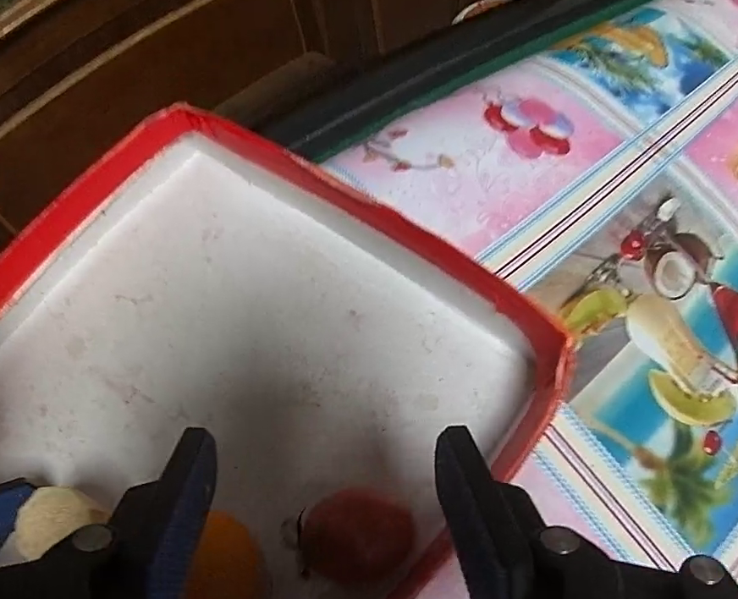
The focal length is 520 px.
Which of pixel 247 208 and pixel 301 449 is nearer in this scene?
pixel 301 449

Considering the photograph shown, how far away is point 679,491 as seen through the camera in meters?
0.155

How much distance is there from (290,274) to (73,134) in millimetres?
778

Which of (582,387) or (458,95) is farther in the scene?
(458,95)

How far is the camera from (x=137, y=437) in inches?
6.84

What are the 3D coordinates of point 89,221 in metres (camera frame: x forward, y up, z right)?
(0.214, 0.037, -0.128)

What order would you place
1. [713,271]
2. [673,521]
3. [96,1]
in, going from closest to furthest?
[673,521], [713,271], [96,1]

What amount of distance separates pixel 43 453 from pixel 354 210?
15.7 centimetres

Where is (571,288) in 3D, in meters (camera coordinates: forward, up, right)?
(0.199, 0.005, 0.082)

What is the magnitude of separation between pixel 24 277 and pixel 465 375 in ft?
0.631

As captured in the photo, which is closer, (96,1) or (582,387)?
(582,387)

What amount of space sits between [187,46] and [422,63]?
701mm

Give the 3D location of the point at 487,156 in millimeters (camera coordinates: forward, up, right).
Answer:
(232, 66, 56)

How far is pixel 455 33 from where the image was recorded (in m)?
0.298

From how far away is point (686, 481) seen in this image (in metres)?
0.156

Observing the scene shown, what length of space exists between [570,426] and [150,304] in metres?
0.171

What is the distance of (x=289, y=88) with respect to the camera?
2.461ft

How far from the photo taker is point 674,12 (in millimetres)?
287

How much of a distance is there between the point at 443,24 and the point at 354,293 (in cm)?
122.8

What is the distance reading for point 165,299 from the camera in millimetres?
203

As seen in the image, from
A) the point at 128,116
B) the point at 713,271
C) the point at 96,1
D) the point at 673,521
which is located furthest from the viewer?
the point at 128,116

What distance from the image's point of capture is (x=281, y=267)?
0.678ft

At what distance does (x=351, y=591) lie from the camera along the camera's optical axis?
0.475ft
